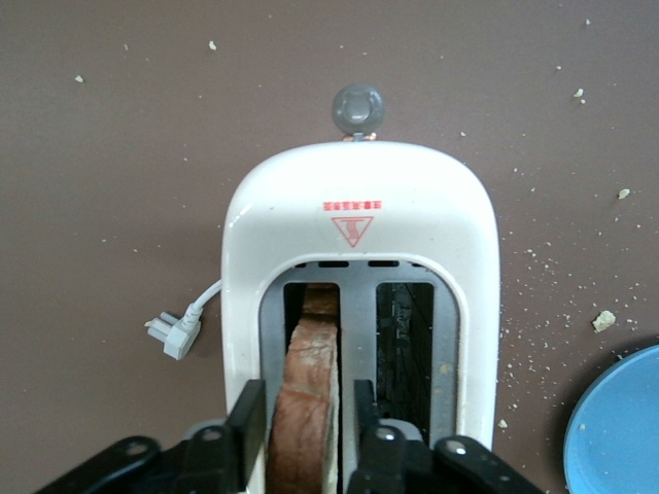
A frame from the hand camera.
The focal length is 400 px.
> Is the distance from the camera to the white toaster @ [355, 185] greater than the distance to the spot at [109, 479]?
Yes
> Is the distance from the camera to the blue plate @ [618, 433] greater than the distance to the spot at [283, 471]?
Yes
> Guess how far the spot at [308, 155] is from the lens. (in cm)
17.2
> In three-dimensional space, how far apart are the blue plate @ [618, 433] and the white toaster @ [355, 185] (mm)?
346
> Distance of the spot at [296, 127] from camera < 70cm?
Yes
